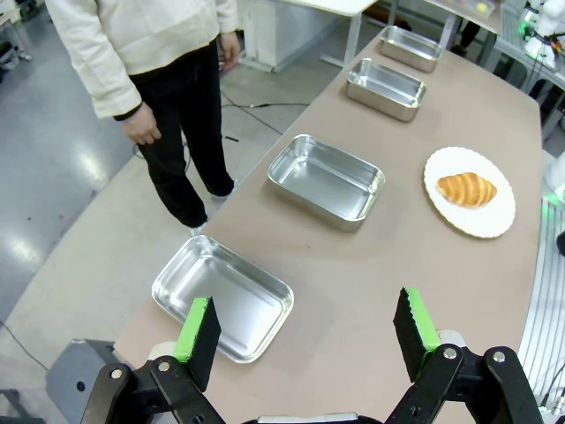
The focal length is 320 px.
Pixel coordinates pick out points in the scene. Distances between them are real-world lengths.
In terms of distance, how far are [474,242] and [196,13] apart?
2.652 feet

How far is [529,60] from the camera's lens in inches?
49.49

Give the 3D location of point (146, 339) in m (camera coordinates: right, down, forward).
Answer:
(-0.209, 0.190, 0.440)

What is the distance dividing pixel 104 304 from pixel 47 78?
8.080 ft

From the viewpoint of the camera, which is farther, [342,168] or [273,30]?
[273,30]

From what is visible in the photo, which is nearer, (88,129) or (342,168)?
(342,168)

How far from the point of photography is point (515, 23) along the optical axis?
150.1 cm

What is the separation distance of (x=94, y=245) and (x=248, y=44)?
5.580 feet

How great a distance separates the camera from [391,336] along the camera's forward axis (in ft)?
1.480

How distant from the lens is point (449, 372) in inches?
3.11

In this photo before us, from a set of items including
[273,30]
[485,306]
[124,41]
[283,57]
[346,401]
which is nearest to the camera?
[346,401]

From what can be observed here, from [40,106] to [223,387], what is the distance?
288.9cm

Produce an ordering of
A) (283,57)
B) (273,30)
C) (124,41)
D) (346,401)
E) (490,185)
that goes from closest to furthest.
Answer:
(346,401) → (490,185) → (124,41) → (273,30) → (283,57)

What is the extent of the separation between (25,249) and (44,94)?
1609mm

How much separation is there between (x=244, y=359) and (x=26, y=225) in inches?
75.71

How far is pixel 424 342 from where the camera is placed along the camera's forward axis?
0.099m

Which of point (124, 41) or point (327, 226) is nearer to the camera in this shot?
point (327, 226)

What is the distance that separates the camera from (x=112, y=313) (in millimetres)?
1347

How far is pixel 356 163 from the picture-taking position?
1.849 ft

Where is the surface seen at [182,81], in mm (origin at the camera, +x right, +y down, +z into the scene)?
(-280, -377, 812)

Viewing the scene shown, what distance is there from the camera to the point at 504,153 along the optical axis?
65.1 centimetres

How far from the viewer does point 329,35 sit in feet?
8.109

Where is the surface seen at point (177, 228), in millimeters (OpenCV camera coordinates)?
(-538, 59, 1575)
